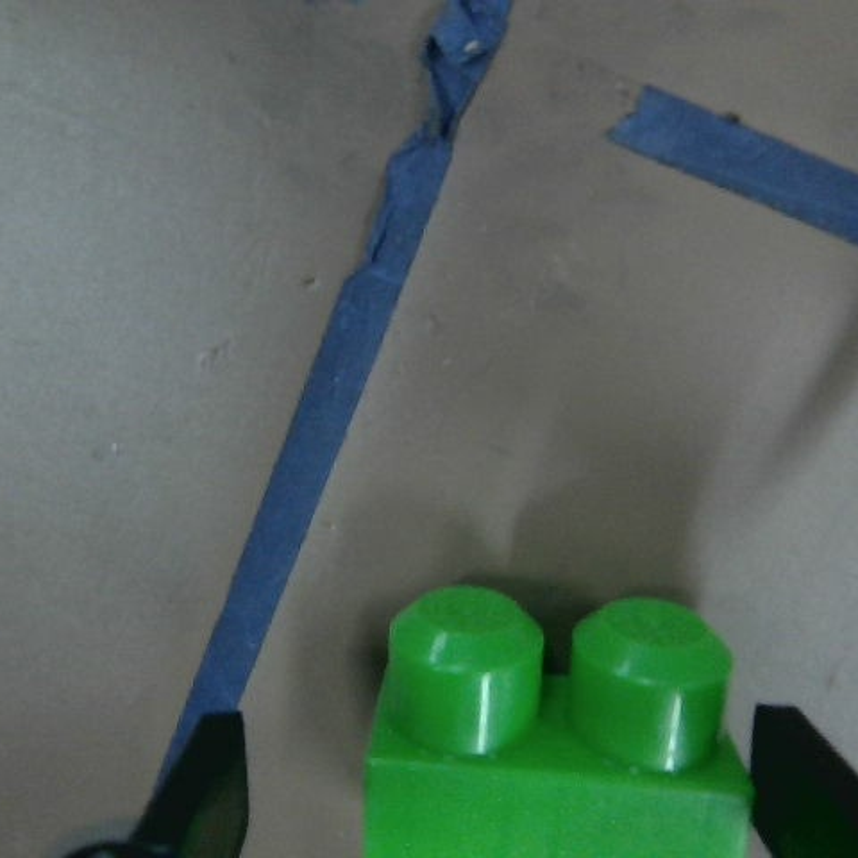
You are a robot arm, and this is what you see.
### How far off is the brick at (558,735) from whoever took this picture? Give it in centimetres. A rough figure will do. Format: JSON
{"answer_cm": 14}

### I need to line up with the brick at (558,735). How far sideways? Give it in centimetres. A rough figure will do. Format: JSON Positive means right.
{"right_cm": 1}

